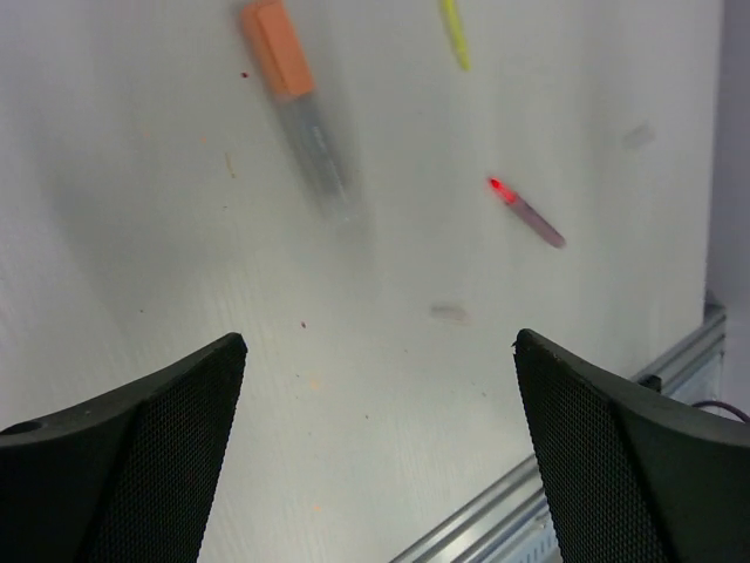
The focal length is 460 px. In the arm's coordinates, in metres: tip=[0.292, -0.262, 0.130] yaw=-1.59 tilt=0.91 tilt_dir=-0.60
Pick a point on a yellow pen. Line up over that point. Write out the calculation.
Yellow pen: at (457, 38)
Where the gripper would land: (248, 290)
Offset right in the image: about 0.143 m
Offset up in the image: about 0.154 m
Image right, in the arm's axes = (cos(yaw), sin(yaw)) = (cos(-1.59), sin(-1.59)) = (-0.019, -1.000)
Image up, in the arm's axes = (-sin(yaw), cos(yaw)) = (1.000, -0.019)
Move = offset right * image right + offset up * image up = 0.143 * (-0.019, -1.000) + 0.154 * (1.000, -0.019) = (0.151, -0.146) m
Target = tip + move = (0.292, -0.262) + (0.151, -0.146) = (0.443, -0.408) m
Distance to move = sqrt(0.151^2 + (-0.146)^2) = 0.210 m
Lined up before moving (within 0.02 m)? 0.210 >= 0.02, so no
